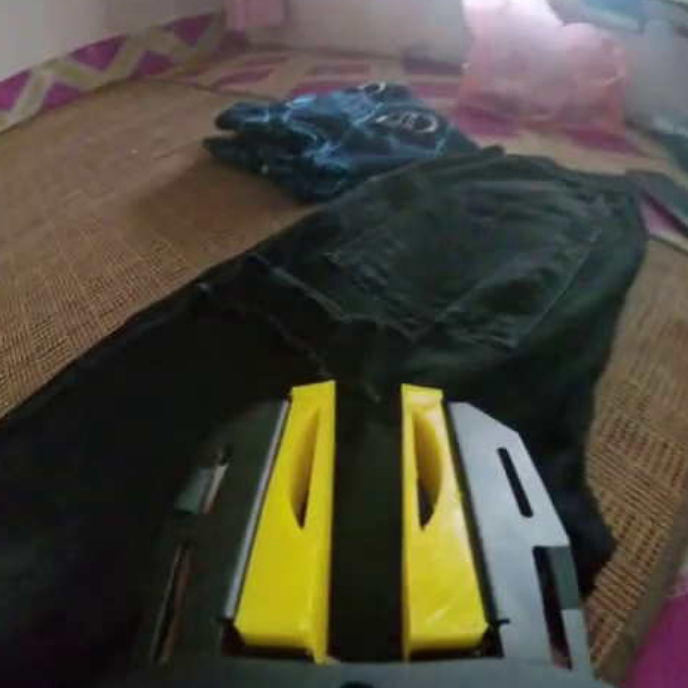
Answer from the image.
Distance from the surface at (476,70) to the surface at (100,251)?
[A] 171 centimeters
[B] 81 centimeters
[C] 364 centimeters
[B] 81 centimeters

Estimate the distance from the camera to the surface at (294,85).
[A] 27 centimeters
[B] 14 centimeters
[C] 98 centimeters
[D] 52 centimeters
[C] 98 centimeters

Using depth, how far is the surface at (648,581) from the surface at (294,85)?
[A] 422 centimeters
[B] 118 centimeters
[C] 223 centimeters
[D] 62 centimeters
[B] 118 centimeters

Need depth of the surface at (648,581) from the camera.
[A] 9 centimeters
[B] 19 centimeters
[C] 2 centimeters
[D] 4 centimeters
[B] 19 centimeters

